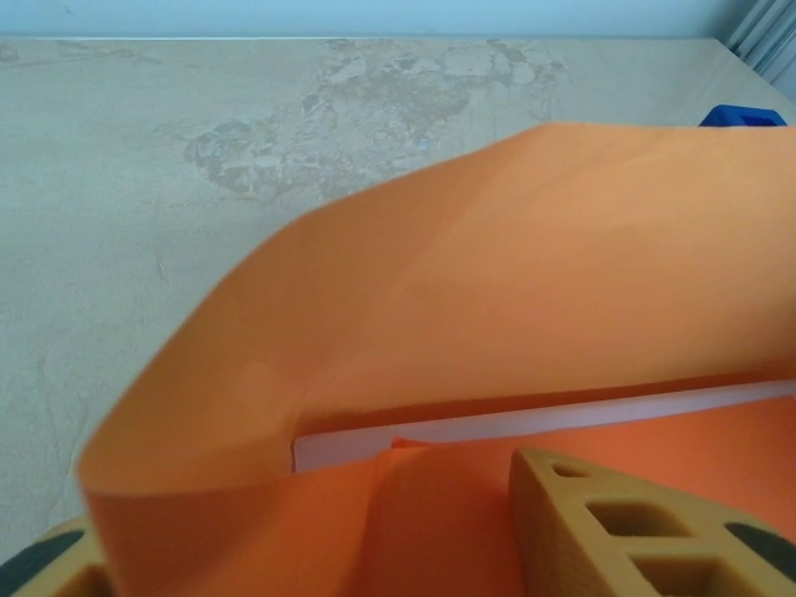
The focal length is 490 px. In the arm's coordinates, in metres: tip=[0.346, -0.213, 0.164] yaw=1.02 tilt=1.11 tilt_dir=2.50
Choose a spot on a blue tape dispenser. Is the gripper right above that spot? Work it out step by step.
Blue tape dispenser: at (743, 116)
Where the gripper would land: (329, 573)
Offset right in the picture ≈ 0.283 m
Offset up in the picture ≈ 0.309 m
Picture right, in the arm's axes = (cos(yaw), sin(yaw)) = (cos(1.02), sin(1.02)) = (0.523, 0.852)
Picture up, in the arm's axes = (-sin(yaw), cos(yaw)) = (-0.852, 0.523)
Move = offset right · picture right + offset up · picture up = 0.283 · (0.523, 0.852) + 0.309 · (-0.852, 0.523) = (-0.115, 0.403) m
Goal = tip + move = (0.346, -0.213) + (-0.115, 0.403) = (0.231, 0.190) m
Length of the move = √((-0.115)² + 0.403²) = 0.419 m
Lined up (within 0.02 m)? 0.419 ≥ 0.02, so no
